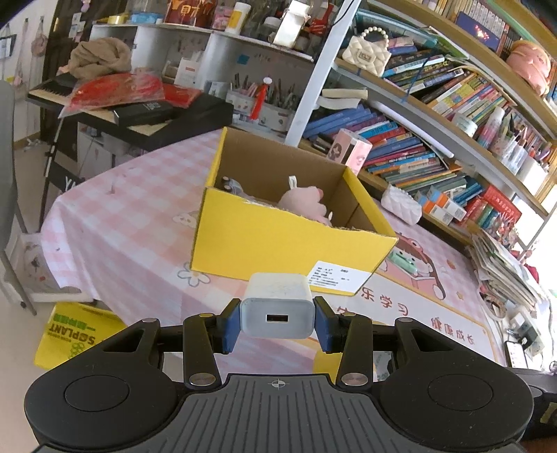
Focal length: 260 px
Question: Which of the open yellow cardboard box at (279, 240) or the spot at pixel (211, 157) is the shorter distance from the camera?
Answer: open yellow cardboard box at (279, 240)

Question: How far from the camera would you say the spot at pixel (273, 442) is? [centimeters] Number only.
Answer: 4.0

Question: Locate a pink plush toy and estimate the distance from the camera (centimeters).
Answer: (305, 202), 39.1 centimeters

